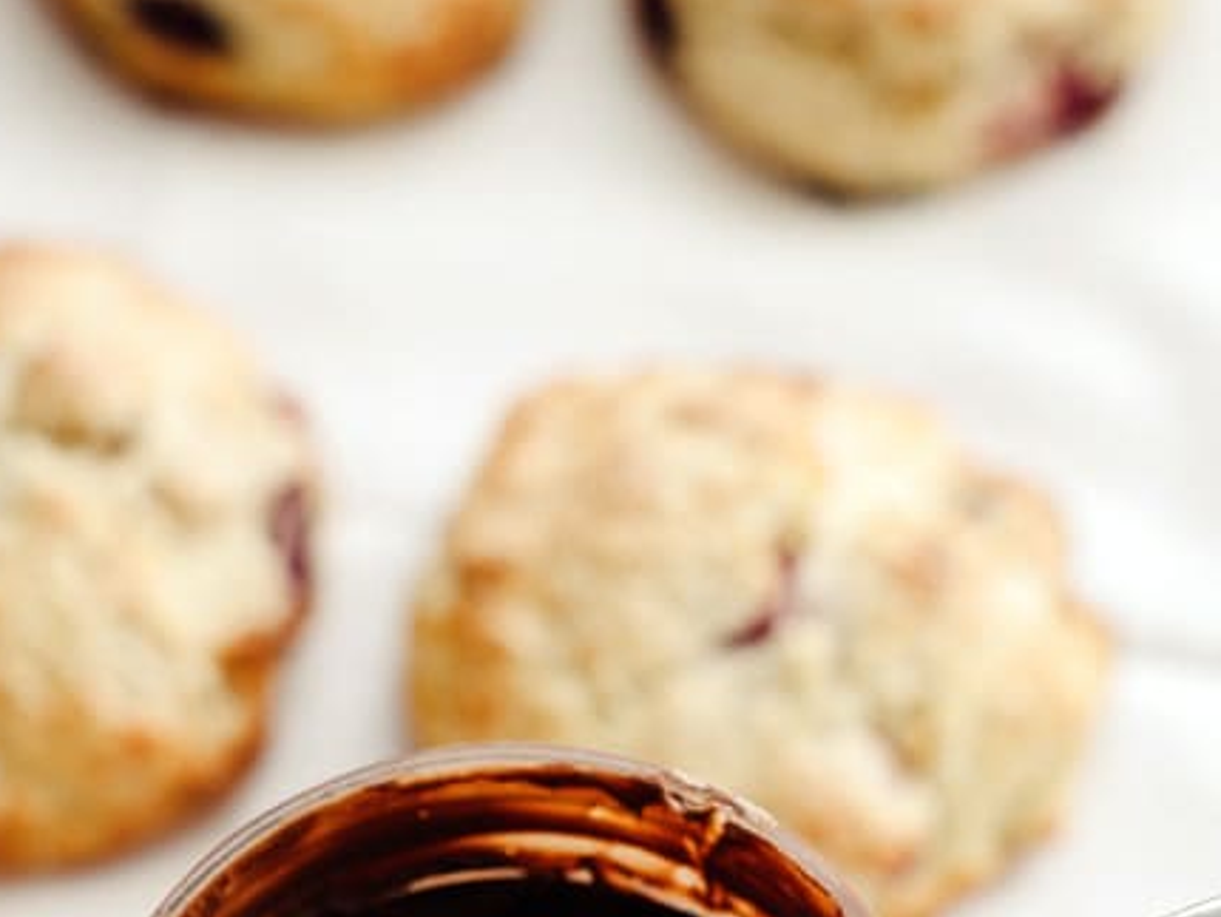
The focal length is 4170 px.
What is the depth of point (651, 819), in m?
0.333
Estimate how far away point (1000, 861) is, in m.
0.453
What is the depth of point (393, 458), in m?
0.492
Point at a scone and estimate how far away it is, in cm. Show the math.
Pixel: (770, 614)
Edges: (458, 512), (1088, 722)
Size in the image = √((1088 − 458)² + (722 − 512)²) = 664 px
True size ≈ 7.2 cm
Distance from the camera = focal length × true size ÷ size in the image = 4170 × 7.2 ÷ 664 = 45.2 cm
